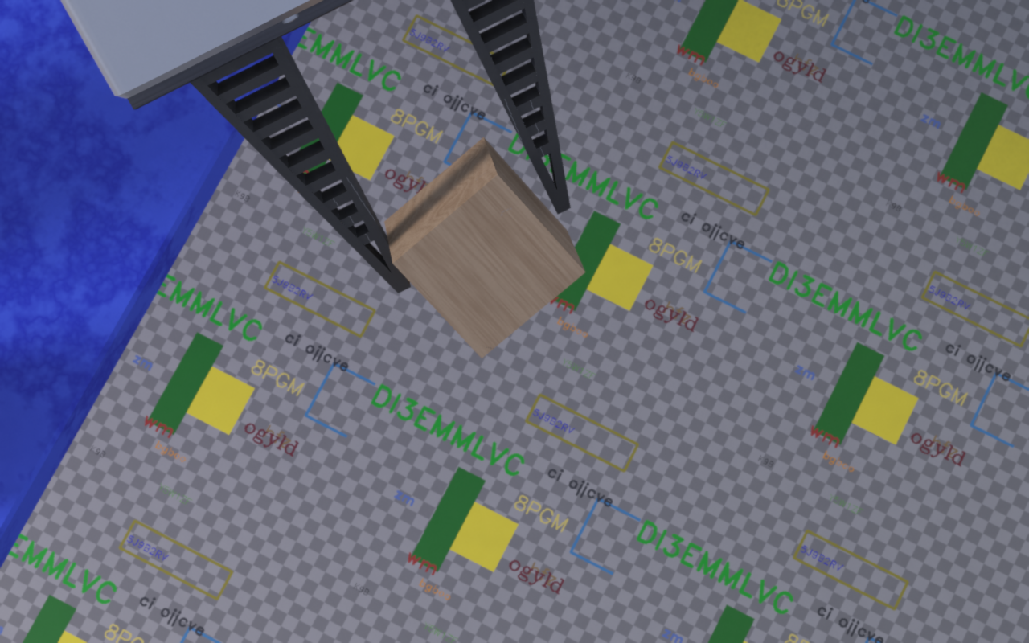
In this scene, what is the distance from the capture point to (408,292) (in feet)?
5.57

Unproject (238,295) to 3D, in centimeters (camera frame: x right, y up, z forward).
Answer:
(-20.3, 1.9, 169.7)

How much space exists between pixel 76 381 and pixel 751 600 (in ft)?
2.46

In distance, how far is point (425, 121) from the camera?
1.73 m

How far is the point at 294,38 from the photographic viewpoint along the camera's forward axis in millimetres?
1070

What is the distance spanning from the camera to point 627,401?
1681 millimetres

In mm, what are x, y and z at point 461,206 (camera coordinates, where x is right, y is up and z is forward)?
(-15, 32, 641)

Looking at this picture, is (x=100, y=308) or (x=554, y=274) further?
(x=100, y=308)

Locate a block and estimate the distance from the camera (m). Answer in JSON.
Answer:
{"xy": [482, 248], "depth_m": 0.646}

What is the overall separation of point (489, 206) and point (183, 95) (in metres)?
0.43

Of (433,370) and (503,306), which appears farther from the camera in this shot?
(433,370)

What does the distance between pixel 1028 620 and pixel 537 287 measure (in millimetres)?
1081

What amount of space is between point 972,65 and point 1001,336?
209mm

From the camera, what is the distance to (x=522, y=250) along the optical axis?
2.126 feet

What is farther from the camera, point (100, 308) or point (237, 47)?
point (100, 308)

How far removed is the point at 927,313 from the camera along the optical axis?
169.6 cm

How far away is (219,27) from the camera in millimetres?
616

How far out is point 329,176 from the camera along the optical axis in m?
0.65
